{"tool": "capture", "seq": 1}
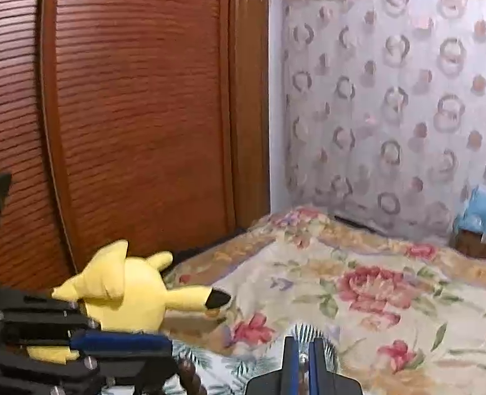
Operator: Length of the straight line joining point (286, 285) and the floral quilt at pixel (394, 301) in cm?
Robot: 34.8
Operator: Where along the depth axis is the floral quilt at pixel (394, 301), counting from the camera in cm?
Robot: 93.0
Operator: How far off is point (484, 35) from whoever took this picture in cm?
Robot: 133.9
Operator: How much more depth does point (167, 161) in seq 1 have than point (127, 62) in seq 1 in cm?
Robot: 19.4
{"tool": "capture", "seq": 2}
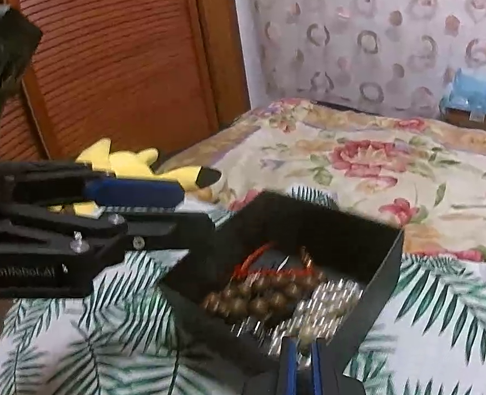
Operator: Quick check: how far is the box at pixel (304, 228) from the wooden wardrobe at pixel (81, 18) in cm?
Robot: 101.4
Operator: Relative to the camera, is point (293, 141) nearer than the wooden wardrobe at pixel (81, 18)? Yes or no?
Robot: no
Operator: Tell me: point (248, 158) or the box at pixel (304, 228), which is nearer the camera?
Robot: box at pixel (304, 228)
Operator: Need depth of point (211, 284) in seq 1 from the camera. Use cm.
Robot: 101.1
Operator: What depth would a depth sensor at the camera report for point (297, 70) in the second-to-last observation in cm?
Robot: 215.7
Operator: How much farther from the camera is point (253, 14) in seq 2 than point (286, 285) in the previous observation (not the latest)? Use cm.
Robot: 104.2
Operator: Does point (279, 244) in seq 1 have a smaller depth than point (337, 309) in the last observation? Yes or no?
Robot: no
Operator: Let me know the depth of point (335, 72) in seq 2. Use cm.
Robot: 199.6
